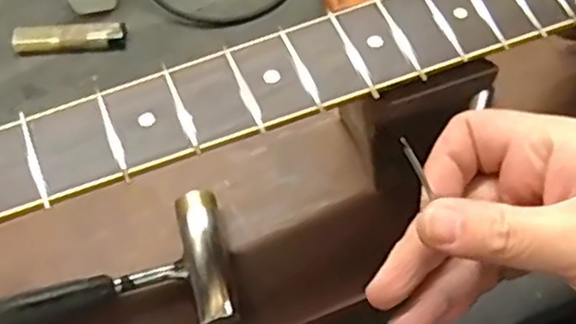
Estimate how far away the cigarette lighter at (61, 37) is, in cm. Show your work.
Opposite edges: (10, 41), (127, 35)
Physical size ≈ 8.5 cm
Apparent size = √((127 − 10)² + (41 − 35)²) = 117 px
Focal length ≈ 670 px
Distance from the camera = focal length × physical size ÷ apparent size = 670 × 8.5 ÷ 117 = 48.7 cm
